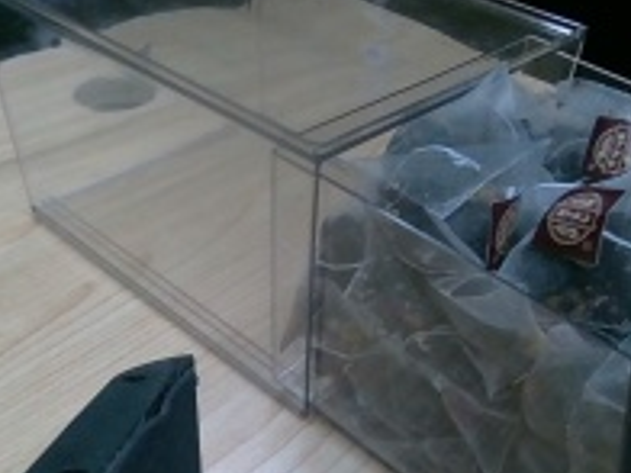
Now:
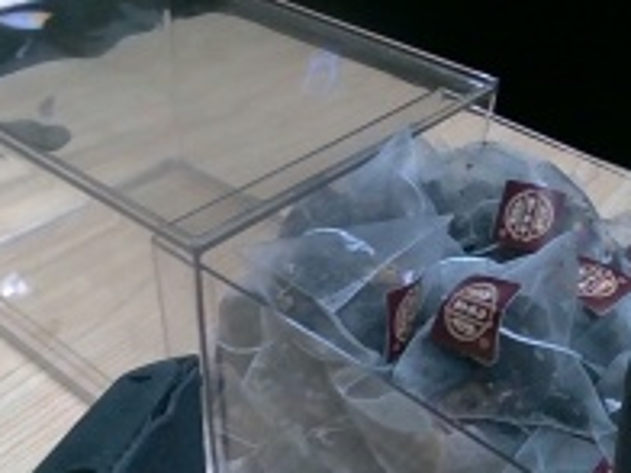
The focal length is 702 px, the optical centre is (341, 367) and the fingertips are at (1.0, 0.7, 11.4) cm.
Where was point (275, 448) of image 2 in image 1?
[371, 360]
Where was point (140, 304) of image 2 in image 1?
[229, 240]
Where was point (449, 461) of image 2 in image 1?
[547, 359]
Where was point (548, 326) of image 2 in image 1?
out of view
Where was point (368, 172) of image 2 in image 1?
[465, 104]
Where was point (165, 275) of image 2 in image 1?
[282, 186]
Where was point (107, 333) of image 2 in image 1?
[198, 265]
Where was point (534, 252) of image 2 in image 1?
[628, 172]
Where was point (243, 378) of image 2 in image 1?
[344, 290]
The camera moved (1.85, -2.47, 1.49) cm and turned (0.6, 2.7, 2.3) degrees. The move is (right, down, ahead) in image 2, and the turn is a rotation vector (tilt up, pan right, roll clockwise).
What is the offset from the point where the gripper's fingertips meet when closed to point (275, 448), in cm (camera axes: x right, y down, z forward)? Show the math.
Same point in image 1: (371, 360)
Lens distortion: small
With the camera's turn undone = (371, 360) rotated by (-0.6, -2.7, -2.3) degrees = (338, 367)
Disparity in y = 367 − 448 = -81 px
Pixels from centre = 367 − 367 = 0 px
Depth = (focal length × move down − pixels from centre × move ahead) ÷ disparity = (702 × (-2.47) − 0 × 1.49) ÷ (-81) = (-1733.94 − 0) ÷ (-81) = -1733.94 ÷ (-81) = 21.4 cm
Right of the camera = (x − centre x) × depth ÷ focal length = (275 − 341) × 21.4 ÷ 702 = -2.0 cm
Down from the camera = (y − centre y) × depth ÷ focal length = (448 − 367) × 21.4 ÷ 702 = 2.5 cm
From the fingertips = (right, down, depth) − fingertips = (-2.0, 2.5, 21.4) − (1.0, 0.7, 11.4) = (-3.0, 1.8, 10.0) cm
Is that point where the fingertips would close? no
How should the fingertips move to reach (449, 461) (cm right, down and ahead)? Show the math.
Same point in image 1: (547, 359)
Lens distortion: small
With the camera's turn undone = (547, 359) rotated by (-0.6, -2.7, -2.3) degrees = (511, 359)
Disparity in y = 359 − 461 = -102 px
Pixels from centre = 359 − 367 = -8 px
Depth = (focal length × move down − pixels from centre × move ahead) ÷ disparity = (702 × (-2.47) − (-8) × 1.49) ÷ (-102) = (-1733.94 − (-11.92)) ÷ (-102) = -1722.02 ÷ (-102) = 16.9 cm
Right of the camera = (x − centre x) × depth ÷ focal length = (449 − 341) × 16.9 ÷ 702 = 2.6 cm
Down from the camera = (y − centre y) × depth ÷ focal length = (461 − 367) × 16.9 ÷ 702 = 2.3 cm
From the fingertips = (right, down, depth) − fingertips = (2.6, 2.3, 16.9) − (1.0, 0.7, 11.4) = (1.6, 1.6, 5.5) cm
Is that point where the fingertips would close? no
